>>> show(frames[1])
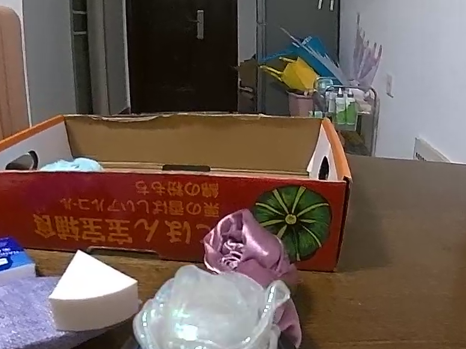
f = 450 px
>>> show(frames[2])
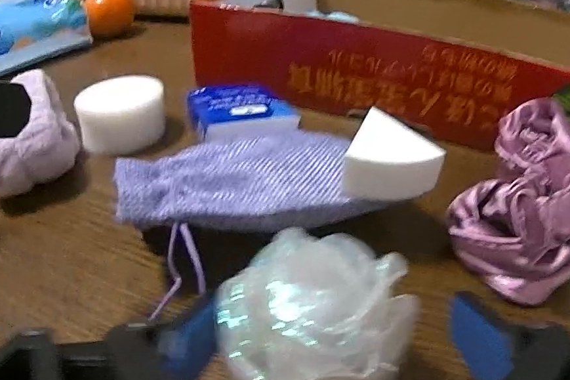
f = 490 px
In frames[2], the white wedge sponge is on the right.
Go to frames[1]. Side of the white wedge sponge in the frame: left.
